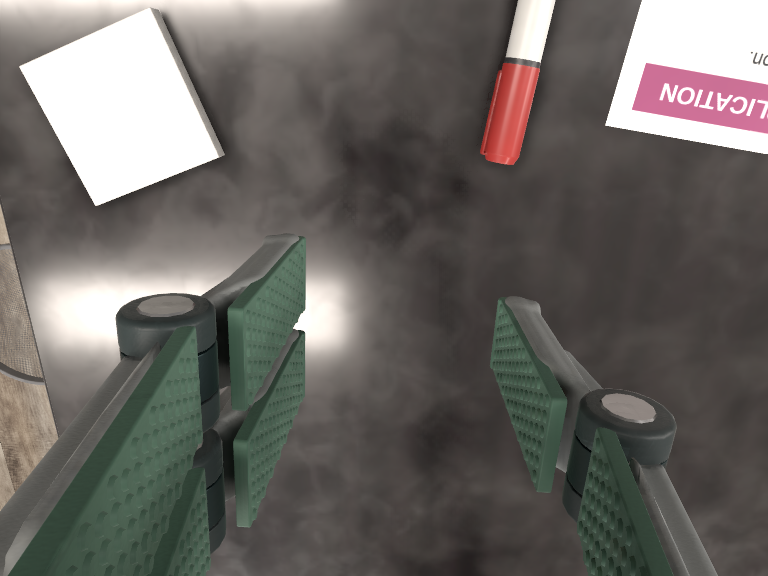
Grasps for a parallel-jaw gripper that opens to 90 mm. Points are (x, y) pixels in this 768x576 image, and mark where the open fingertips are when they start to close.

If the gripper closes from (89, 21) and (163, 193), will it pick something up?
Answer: Yes

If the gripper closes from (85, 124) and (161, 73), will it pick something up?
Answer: No

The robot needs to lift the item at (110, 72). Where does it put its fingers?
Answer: [[56, 142], [204, 79]]

